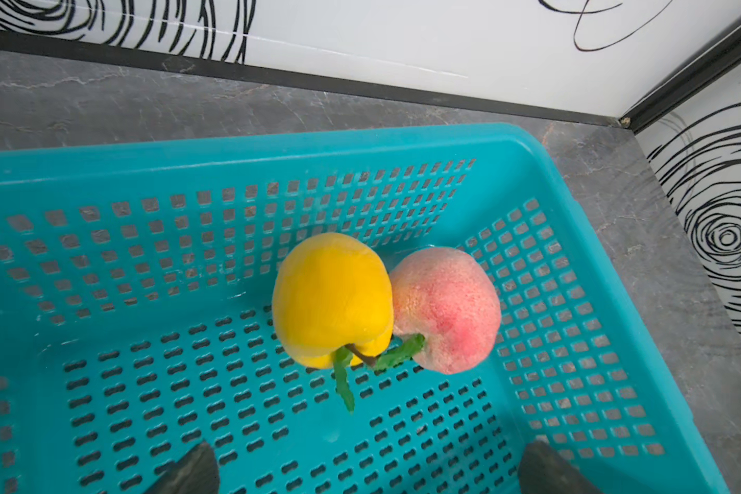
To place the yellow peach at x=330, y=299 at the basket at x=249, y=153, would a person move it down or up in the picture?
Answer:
up
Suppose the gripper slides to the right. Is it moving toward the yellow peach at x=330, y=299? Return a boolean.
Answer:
False
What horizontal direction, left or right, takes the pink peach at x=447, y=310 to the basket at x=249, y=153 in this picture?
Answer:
left
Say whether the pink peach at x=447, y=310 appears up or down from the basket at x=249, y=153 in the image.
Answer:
down
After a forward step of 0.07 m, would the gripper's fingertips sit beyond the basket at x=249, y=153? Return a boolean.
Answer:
False
